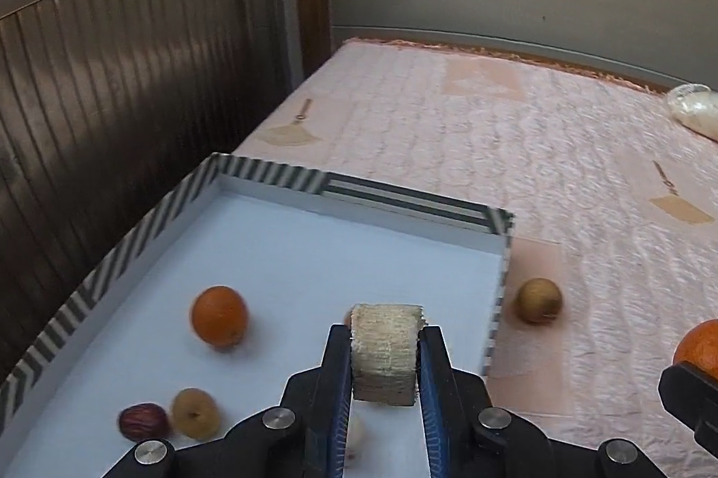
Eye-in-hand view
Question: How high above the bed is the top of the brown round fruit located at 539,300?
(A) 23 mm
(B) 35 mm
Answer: (A)

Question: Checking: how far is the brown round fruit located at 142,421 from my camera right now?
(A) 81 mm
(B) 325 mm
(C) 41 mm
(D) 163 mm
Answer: (D)

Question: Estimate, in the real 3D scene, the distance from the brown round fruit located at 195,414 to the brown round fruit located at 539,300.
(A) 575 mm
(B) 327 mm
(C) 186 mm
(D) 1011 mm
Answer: (C)

